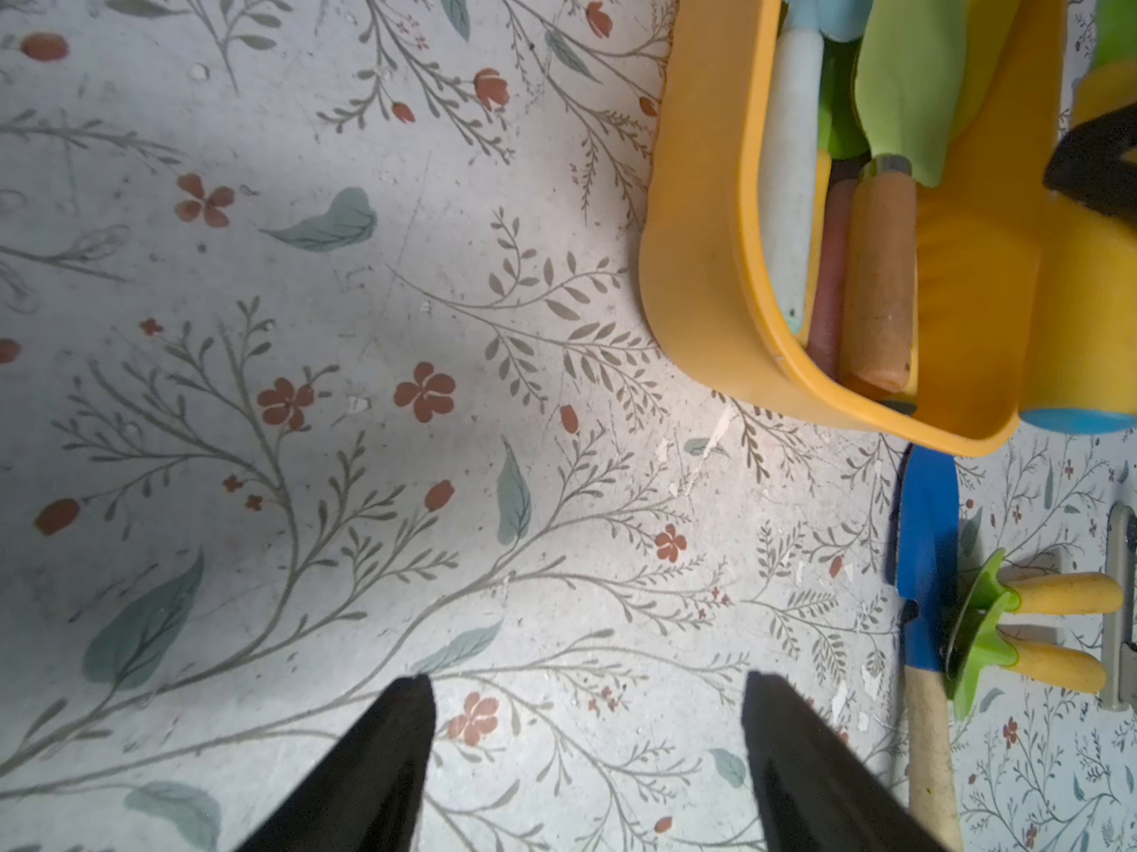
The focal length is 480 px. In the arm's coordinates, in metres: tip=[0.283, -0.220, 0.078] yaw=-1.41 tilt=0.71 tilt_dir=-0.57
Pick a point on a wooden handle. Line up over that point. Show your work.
Wooden handle: at (880, 283)
Going straight down, the gripper lands at: (481, 609)
Error right in the picture ≈ 0.131 m
Error up in the picture ≈ 0.101 m
Picture right, in the arm's axes = (cos(yaw), sin(yaw)) = (cos(-1.41), sin(-1.41)) = (0.160, -0.987)
Picture up, in the arm's axes = (-sin(yaw), cos(yaw)) = (0.987, 0.160)
Move = error right × picture right + error up × picture up = 0.131 × (0.160, -0.987) + 0.101 × (0.987, 0.160) = (0.121, -0.113) m
Target = tip + move = (0.283, -0.220) + (0.121, -0.113) = (0.404, -0.333) m
Distance to move = √(0.121² + (-0.113)²) = 0.166 m
Lined up before the move (within 0.02 m)? 0.166 ≥ 0.02, so no
